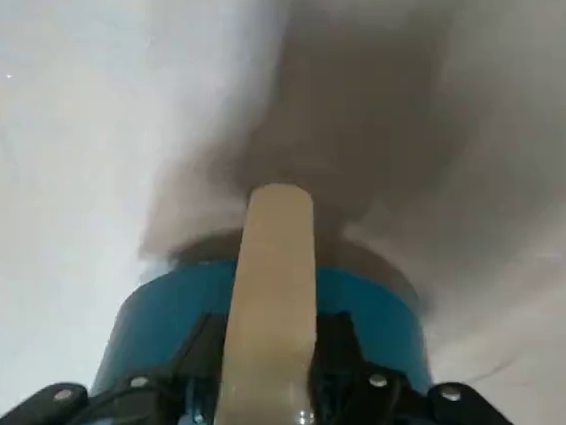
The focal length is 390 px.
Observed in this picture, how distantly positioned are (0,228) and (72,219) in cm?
5.4

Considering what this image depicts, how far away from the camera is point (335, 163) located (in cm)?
20.4

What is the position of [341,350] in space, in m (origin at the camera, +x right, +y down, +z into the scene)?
(0.017, 0.041, 0.115)

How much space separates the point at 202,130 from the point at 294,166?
0.051m

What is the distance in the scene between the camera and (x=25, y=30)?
0.168 metres

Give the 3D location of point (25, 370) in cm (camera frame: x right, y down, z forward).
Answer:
(-26.9, 16.5, 41.4)

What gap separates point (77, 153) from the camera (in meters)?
0.212

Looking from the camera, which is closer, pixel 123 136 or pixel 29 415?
pixel 29 415

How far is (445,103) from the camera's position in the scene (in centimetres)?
17.5

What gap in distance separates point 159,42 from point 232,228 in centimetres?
11.5

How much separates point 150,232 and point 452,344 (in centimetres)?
25.9

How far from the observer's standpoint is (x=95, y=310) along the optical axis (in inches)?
12.72

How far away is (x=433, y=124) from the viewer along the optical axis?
183mm

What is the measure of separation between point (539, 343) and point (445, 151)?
8.84 inches

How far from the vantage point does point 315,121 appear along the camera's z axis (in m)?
0.187

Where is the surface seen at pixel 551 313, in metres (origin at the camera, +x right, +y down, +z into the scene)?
(0.202, 0.076, 0.283)

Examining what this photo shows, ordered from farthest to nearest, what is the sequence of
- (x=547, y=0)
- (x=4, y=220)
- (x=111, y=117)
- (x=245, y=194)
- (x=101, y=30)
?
1. (x=4, y=220)
2. (x=245, y=194)
3. (x=111, y=117)
4. (x=101, y=30)
5. (x=547, y=0)

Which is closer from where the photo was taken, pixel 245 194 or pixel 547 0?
pixel 547 0

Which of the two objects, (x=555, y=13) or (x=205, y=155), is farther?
(x=205, y=155)

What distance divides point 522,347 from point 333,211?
22.6 centimetres

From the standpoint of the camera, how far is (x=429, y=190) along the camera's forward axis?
0.211m

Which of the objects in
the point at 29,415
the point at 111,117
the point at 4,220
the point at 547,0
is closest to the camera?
the point at 29,415

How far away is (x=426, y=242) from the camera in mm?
240
